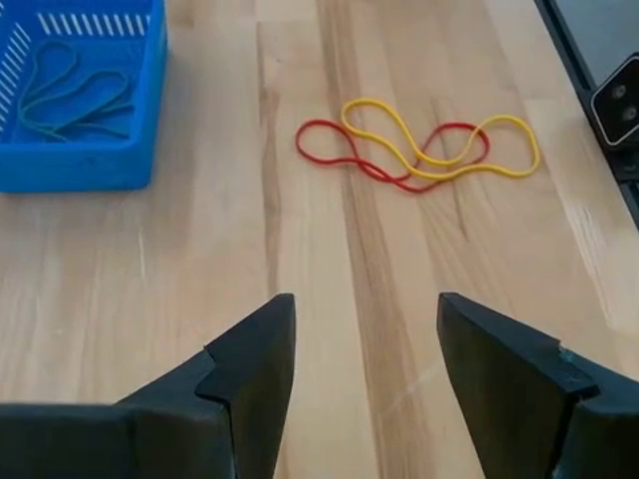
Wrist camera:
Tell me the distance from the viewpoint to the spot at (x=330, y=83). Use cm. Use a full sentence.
Relative to the camera, the spot at (x=330, y=83) sits at a depth of 30 centimetres.
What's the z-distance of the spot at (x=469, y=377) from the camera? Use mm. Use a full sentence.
The estimated depth of the spot at (x=469, y=377) from the camera is 87 millimetres.
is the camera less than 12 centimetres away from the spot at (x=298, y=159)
No
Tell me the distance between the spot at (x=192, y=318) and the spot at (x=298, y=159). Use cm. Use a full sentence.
Measured point to point, the spot at (x=192, y=318) and the spot at (x=298, y=159) are 12 centimetres apart.
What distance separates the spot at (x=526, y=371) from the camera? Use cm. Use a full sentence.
The camera is separated from the spot at (x=526, y=371) by 7 centimetres.
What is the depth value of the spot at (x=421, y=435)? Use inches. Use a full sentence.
The range from the camera to the spot at (x=421, y=435) is 8 inches.
